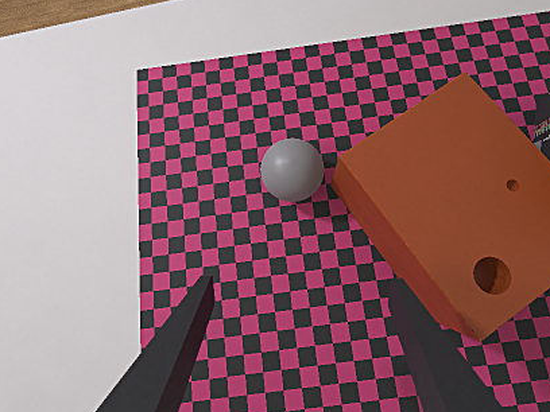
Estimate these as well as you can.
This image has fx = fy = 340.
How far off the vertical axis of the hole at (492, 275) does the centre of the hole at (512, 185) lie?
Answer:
43 millimeters
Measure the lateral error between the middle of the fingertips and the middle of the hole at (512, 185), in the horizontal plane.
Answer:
109 millimeters
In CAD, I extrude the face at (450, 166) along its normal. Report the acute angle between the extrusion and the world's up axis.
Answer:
0 degrees
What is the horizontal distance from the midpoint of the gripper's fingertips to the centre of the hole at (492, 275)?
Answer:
84 millimeters
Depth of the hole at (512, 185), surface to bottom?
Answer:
4 millimeters
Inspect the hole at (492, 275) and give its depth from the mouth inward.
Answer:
15 millimeters
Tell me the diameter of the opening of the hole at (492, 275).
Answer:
16 millimeters
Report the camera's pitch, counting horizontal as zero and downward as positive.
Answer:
79 degrees
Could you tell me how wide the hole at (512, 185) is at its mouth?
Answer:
6 millimeters
